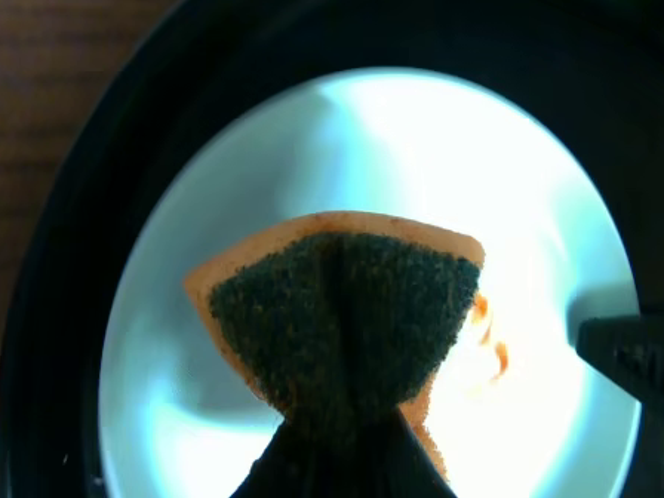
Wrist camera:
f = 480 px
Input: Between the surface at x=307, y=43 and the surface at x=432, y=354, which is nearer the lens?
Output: the surface at x=432, y=354
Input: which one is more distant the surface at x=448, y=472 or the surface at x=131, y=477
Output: the surface at x=448, y=472
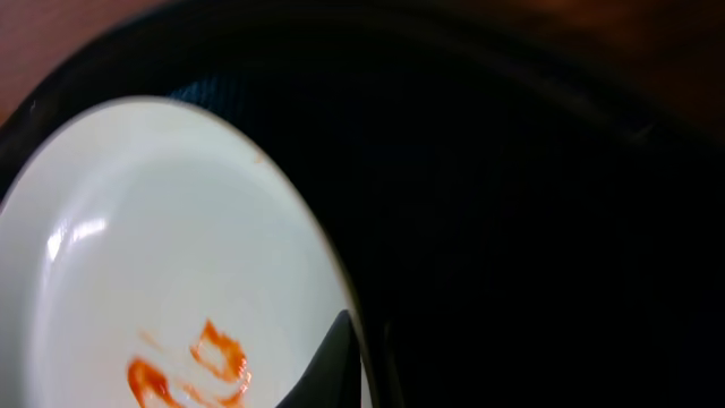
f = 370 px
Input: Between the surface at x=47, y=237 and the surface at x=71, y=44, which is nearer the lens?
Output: the surface at x=47, y=237
